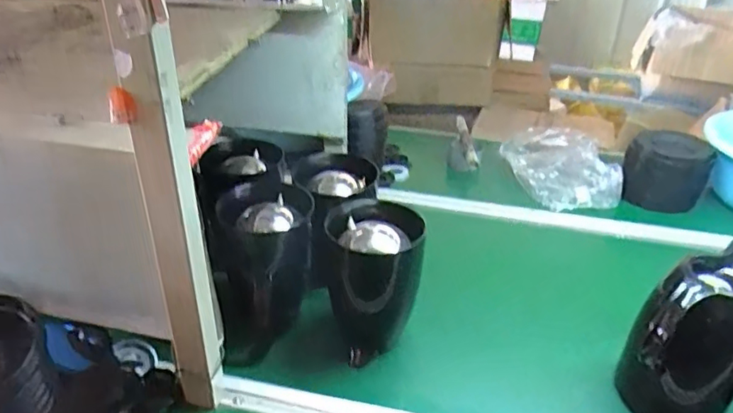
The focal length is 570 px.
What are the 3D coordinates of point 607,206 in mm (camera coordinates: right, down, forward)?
(483, 1, 1136)

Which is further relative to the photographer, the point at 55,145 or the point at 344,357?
the point at 344,357

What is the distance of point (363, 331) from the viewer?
2.561ft

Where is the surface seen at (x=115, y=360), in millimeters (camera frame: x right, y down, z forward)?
(-323, 197, 728)

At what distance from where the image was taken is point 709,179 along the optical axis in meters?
1.137

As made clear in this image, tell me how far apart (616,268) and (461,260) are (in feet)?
0.991

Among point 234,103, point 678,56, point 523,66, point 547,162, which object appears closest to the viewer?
point 234,103

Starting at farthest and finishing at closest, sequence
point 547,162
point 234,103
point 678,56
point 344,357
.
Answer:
point 678,56, point 547,162, point 234,103, point 344,357

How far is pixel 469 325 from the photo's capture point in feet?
3.993

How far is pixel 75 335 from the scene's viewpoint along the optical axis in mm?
725

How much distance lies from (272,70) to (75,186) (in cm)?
50.0

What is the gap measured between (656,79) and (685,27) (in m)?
0.243

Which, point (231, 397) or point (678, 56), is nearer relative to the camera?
point (231, 397)

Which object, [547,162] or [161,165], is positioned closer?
[161,165]

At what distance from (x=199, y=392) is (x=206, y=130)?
13.62 inches

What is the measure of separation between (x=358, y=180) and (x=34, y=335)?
475 millimetres

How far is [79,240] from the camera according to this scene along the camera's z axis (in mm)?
723

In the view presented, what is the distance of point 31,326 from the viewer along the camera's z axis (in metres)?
0.555

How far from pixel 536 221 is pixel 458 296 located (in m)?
0.229

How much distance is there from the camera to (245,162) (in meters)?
0.905

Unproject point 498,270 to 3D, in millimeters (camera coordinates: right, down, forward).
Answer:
(273, 133, 1175)

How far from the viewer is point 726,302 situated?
2.047 ft

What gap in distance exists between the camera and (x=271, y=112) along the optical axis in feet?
3.722
